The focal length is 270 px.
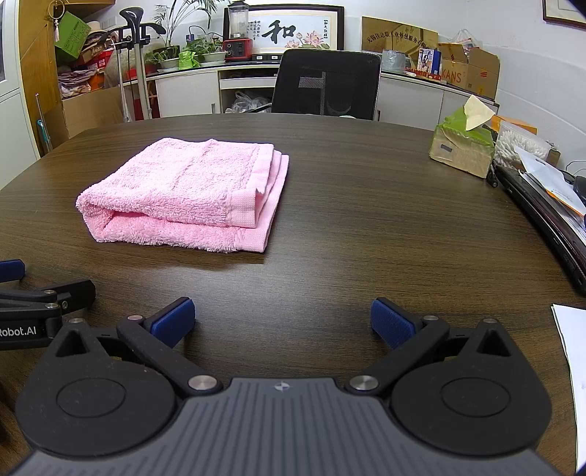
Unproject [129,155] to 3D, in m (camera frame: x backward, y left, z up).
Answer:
(-0.361, 0.242, 0.133)

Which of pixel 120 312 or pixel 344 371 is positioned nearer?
pixel 344 371

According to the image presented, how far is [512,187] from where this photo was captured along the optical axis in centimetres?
26.2

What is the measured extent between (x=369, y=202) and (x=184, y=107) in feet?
4.980

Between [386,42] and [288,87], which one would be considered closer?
[288,87]

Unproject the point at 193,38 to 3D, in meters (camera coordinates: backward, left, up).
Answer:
(-1.437, 0.636, 1.398)

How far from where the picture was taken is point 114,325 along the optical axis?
13.9 centimetres

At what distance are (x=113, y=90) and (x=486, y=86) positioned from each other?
2303 millimetres

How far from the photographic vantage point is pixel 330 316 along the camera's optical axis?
15.2cm

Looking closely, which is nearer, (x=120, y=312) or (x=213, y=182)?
(x=120, y=312)

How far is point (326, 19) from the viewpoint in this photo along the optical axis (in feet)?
4.600

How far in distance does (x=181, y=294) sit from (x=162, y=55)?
5.864 ft

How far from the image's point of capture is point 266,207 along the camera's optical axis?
0.211 metres

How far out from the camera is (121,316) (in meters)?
0.146

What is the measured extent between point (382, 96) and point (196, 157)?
135.9cm

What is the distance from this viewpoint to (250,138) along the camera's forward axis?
1.256 ft

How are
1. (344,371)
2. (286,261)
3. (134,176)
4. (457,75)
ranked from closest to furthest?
(344,371) < (286,261) < (134,176) < (457,75)

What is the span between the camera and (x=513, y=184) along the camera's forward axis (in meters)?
0.262

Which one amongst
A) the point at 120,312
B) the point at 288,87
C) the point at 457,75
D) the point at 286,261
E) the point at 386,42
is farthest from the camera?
the point at 386,42

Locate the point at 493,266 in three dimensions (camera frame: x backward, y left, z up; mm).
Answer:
(-180, -176, -22)

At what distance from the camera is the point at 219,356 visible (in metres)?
0.132

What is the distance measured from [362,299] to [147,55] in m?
1.942

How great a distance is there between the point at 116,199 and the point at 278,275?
14.2 cm
